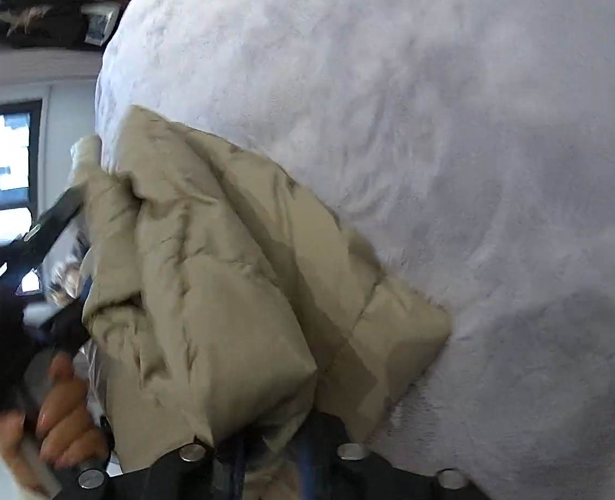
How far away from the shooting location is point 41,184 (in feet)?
4.881

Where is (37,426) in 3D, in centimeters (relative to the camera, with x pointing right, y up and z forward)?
(-17.4, -10.7, 14.0)

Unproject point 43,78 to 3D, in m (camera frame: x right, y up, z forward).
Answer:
(-1.310, 0.990, 1.167)

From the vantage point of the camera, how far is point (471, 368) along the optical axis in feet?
0.343

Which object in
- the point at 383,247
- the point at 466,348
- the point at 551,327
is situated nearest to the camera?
the point at 551,327

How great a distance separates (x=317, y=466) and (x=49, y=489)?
19.3cm

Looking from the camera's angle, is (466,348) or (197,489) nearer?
(197,489)

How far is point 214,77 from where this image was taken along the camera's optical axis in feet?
0.835

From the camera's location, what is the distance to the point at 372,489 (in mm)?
57

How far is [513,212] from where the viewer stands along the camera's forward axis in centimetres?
9.2

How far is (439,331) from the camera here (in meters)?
0.114

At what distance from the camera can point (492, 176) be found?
0.097m

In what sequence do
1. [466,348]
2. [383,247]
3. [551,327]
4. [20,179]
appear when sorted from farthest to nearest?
1. [20,179]
2. [383,247]
3. [466,348]
4. [551,327]

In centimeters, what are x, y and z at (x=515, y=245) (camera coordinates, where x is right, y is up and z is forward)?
(6.6, 0.4, 9.2)

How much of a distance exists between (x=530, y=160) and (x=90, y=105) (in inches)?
81.53

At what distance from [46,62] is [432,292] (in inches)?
77.19

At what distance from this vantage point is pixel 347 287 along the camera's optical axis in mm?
135

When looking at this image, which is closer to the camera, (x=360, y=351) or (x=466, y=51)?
(x=466, y=51)

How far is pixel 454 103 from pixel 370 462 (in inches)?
4.57

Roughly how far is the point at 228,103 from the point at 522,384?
0.836ft

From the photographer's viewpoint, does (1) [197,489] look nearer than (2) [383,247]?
Yes

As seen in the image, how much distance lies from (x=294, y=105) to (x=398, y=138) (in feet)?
0.254

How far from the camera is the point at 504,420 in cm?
9.1
